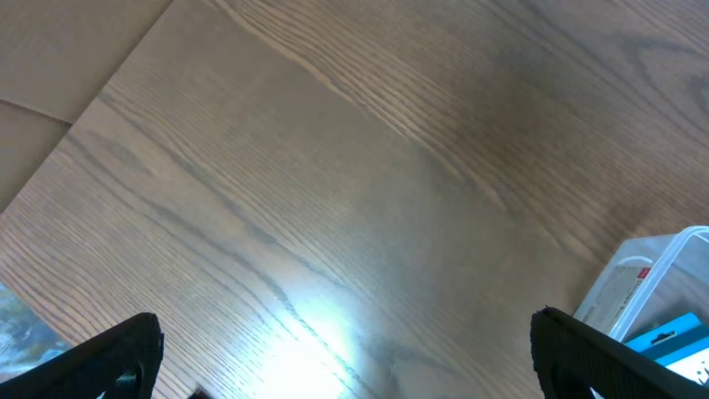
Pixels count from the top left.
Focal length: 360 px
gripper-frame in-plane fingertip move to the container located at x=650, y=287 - right 9.9 in, down 5.1 in
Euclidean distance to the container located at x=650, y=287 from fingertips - 13.0 in
